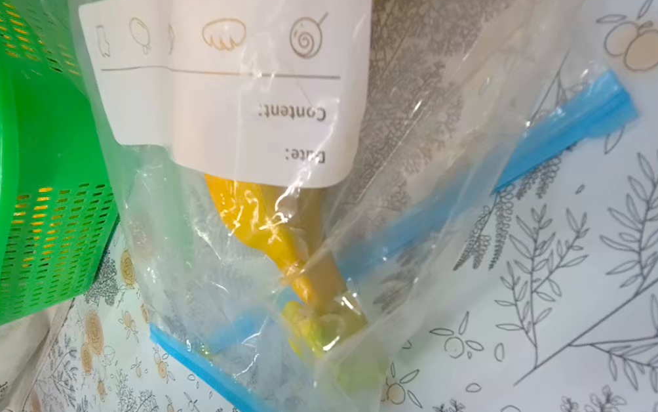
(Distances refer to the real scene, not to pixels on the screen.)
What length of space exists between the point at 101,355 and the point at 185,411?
0.469 ft

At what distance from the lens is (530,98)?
6.10 inches

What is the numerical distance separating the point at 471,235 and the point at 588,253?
3.8cm

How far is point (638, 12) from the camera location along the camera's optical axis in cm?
13.7

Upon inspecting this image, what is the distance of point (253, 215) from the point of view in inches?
5.89

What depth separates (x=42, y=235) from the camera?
0.296 m

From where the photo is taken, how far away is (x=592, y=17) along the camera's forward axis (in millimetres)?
144

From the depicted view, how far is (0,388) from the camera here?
0.442 m

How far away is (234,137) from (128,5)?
60 millimetres

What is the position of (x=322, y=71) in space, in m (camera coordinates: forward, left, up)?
(0.129, 0.002, 0.034)

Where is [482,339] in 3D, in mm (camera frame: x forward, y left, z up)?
(164, -58, -48)

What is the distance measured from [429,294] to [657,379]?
0.076 metres

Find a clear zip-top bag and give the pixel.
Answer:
(244, 85)

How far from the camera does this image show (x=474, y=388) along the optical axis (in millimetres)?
165

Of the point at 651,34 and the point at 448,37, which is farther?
the point at 448,37

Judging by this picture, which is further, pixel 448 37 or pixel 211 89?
pixel 448 37

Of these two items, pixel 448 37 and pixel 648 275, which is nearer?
pixel 648 275

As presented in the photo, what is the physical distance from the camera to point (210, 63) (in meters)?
0.140
